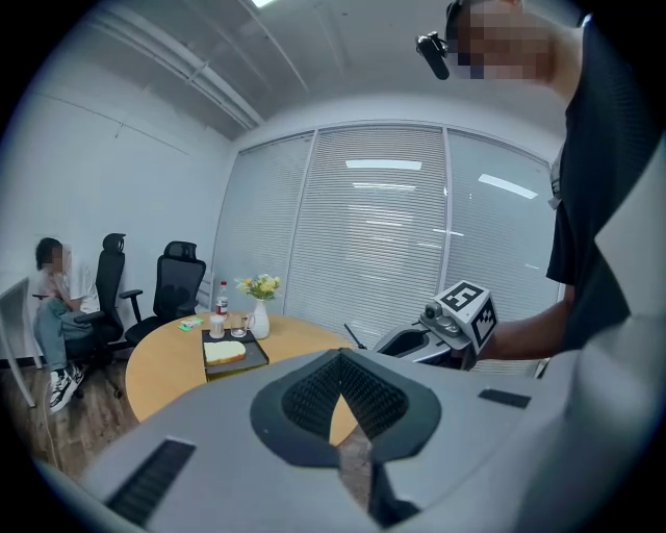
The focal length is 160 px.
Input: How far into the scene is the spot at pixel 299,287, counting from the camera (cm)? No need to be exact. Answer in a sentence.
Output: The camera is separated from the spot at pixel 299,287 by 119 centimeters.
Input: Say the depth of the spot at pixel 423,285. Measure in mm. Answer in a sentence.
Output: The depth of the spot at pixel 423,285 is 915 millimeters.
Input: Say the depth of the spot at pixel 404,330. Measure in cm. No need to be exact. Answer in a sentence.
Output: In this image, the depth of the spot at pixel 404,330 is roughly 23 centimeters.
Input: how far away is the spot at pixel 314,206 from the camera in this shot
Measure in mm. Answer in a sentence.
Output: The distance between the lens and the spot at pixel 314,206 is 1169 millimeters.
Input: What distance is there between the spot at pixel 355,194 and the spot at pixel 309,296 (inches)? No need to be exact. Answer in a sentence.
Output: In the real scene, the spot at pixel 355,194 and the spot at pixel 309,296 are separated by 32 inches, point to point.
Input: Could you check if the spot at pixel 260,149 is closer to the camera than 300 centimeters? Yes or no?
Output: Yes
